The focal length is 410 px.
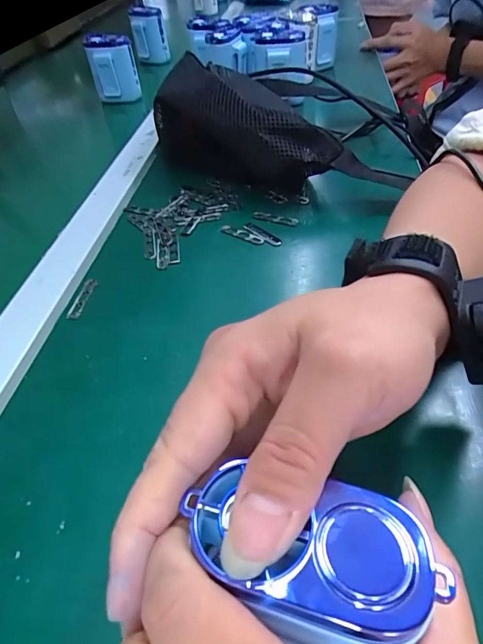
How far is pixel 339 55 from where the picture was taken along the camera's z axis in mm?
675

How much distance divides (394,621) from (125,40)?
2.344ft

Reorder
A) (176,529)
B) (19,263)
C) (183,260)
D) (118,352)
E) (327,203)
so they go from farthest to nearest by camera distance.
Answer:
(19,263) → (327,203) → (183,260) → (118,352) → (176,529)

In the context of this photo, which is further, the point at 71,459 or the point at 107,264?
the point at 107,264

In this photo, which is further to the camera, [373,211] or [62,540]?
[373,211]

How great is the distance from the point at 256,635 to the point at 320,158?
1.149 ft

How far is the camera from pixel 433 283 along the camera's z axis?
0.161 meters

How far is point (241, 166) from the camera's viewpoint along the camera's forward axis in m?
0.398

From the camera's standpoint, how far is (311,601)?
0.101 m

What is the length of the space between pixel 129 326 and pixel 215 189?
194mm

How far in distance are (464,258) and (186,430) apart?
0.218 meters

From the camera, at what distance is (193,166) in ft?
1.417

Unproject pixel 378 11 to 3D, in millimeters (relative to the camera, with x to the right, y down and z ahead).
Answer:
(367, -832, 1086)

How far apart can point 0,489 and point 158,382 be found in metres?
0.100

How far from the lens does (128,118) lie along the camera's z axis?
642 mm

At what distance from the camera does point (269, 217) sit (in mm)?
373

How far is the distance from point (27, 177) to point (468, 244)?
888mm

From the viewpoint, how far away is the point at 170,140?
0.447 metres

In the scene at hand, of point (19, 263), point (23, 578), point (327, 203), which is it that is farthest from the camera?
point (19, 263)

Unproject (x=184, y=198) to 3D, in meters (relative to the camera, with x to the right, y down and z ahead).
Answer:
(-0.056, -0.123, 0.405)

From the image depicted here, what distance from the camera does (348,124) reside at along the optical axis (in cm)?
51.3

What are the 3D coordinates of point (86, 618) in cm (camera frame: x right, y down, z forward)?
(-6.6, 12.7, 17.3)

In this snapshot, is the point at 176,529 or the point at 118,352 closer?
the point at 176,529
